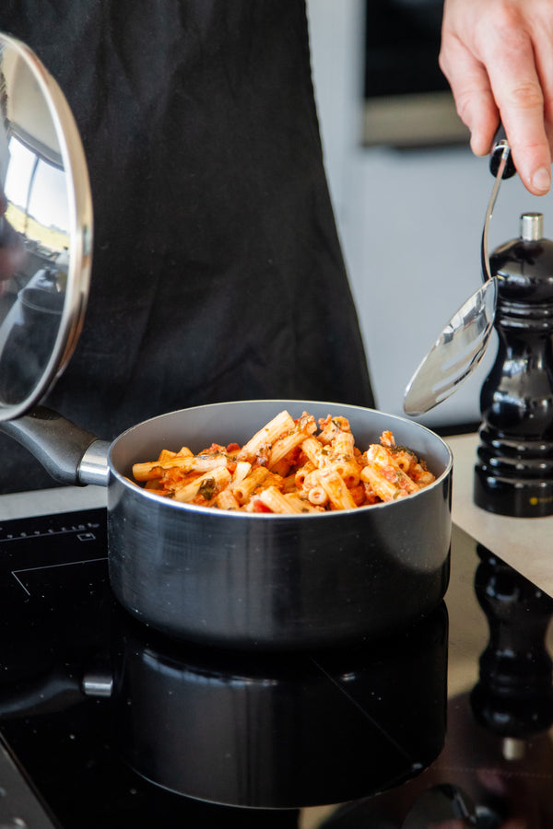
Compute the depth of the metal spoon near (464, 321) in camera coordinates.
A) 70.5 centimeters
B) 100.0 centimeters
B
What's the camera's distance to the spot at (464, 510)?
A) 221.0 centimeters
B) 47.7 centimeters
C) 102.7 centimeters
C
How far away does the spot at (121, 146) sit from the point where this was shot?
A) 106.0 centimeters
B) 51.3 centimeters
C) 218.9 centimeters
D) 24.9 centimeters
A
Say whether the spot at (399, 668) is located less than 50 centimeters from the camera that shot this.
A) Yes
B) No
B
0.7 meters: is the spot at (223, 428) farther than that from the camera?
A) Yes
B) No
A
